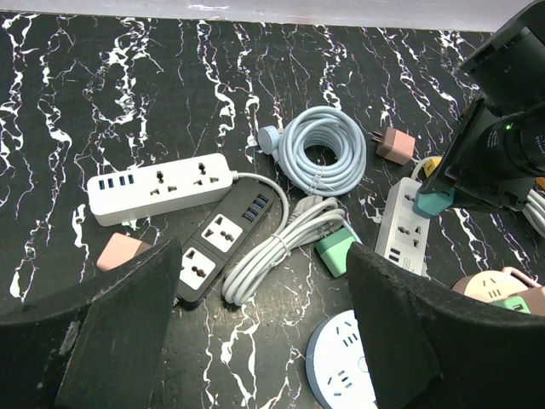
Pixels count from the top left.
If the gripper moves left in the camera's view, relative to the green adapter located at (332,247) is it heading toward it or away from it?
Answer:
away from it
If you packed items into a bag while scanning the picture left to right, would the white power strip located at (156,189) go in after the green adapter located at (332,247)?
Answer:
no
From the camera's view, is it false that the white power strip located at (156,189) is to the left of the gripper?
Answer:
no
